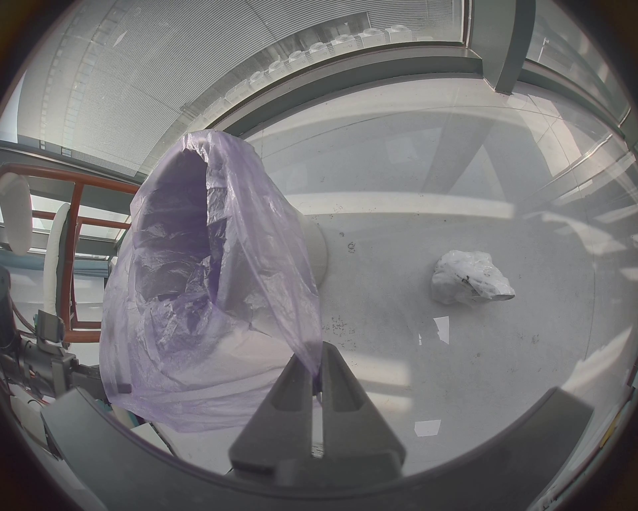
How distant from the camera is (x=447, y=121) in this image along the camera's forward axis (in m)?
0.244

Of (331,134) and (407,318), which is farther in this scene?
(331,134)

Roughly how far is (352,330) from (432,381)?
180mm

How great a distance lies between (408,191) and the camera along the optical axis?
0.894ft

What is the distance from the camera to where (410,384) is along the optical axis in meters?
0.244

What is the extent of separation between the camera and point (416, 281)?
26.0 cm

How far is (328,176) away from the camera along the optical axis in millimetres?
332

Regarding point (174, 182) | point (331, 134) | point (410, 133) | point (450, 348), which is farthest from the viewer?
point (331, 134)

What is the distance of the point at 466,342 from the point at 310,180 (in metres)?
0.426

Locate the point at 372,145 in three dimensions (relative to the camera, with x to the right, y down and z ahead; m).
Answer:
(0.108, -0.221, 0.302)

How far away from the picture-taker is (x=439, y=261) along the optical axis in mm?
238

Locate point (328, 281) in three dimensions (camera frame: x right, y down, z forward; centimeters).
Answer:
(2.0, 4.8, 31.6)

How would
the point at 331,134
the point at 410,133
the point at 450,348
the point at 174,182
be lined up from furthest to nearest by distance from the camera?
the point at 331,134
the point at 410,133
the point at 450,348
the point at 174,182

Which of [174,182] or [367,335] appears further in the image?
[367,335]

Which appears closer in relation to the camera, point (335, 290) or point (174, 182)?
point (174, 182)

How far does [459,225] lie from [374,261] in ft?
0.526

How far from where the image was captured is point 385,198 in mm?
288

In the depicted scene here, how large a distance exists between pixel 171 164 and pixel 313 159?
283mm

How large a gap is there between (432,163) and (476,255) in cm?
17.8

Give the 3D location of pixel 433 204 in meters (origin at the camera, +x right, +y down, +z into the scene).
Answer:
(0.197, -0.088, 0.256)

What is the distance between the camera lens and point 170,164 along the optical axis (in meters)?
0.132

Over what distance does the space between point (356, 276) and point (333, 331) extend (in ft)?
0.366

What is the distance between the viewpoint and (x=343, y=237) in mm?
311
